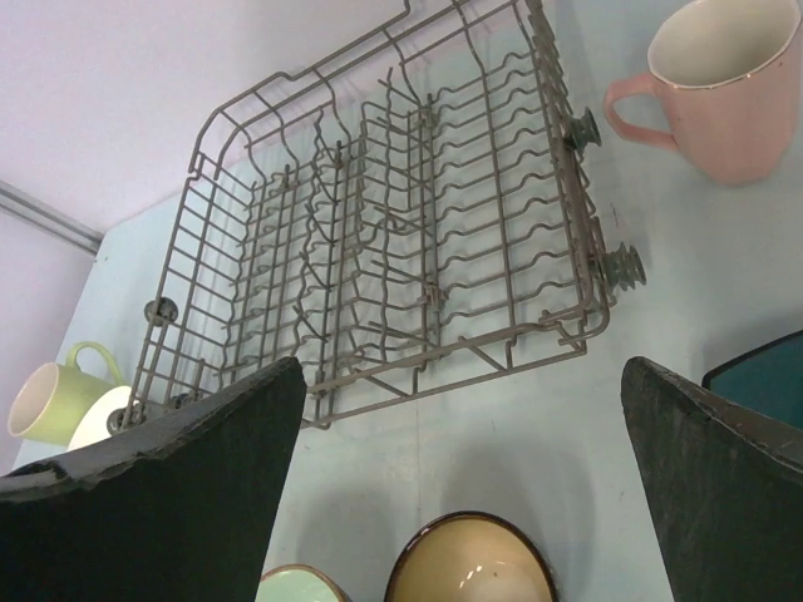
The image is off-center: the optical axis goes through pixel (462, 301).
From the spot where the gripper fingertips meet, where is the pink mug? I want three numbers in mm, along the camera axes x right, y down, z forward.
[172, -173, 190]
